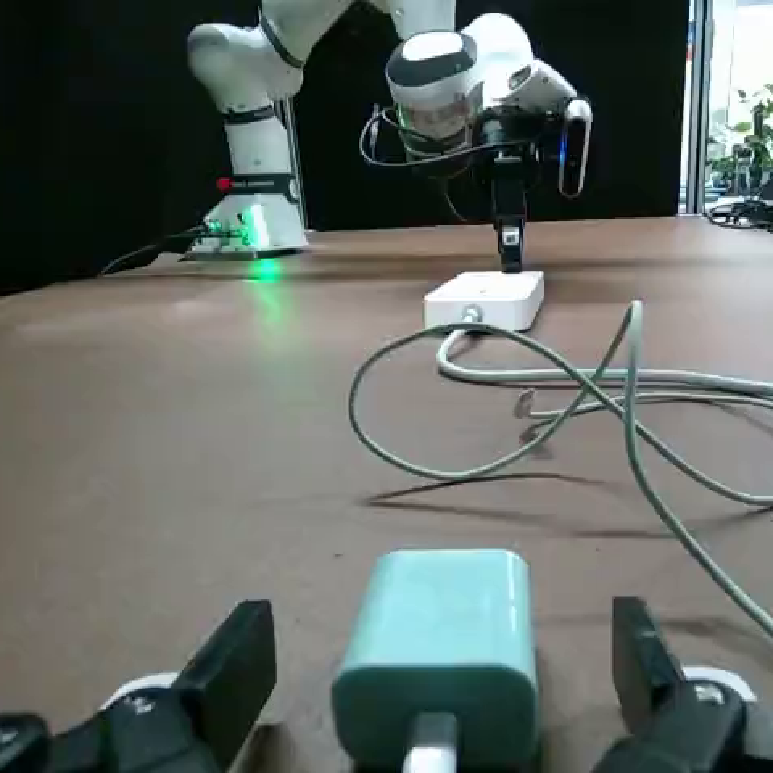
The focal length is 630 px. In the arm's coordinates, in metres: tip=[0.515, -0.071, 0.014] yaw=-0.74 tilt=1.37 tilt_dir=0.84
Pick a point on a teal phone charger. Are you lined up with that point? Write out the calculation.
Teal phone charger: pixel (438, 648)
Where the gripper would land if lowered straight down: (447, 607)
Offset right in the image ~ 0.000 m
Offset up in the image ~ -0.024 m
Image right, in the arm's axes = (cos(yaw), sin(yaw)) = (cos(-0.74), sin(-0.74)) = (0.738, -0.674)
Image up, in the arm's axes = (-sin(yaw), cos(yaw)) = (0.674, 0.738)
Move = offset right * image right + offset up * image up = 0.000 * (0.738, -0.674) + (-0.024) * (0.674, 0.738) = (-0.016, -0.018) m
New position = tip + move = (0.515, -0.071) + (-0.016, -0.018) = (0.499, -0.089) m
Distance to move = sqrt((-0.016)**2 + (-0.018)**2) = 0.024 m
Lined up (within 0.02 m)? 0.024 >= 0.02, so no
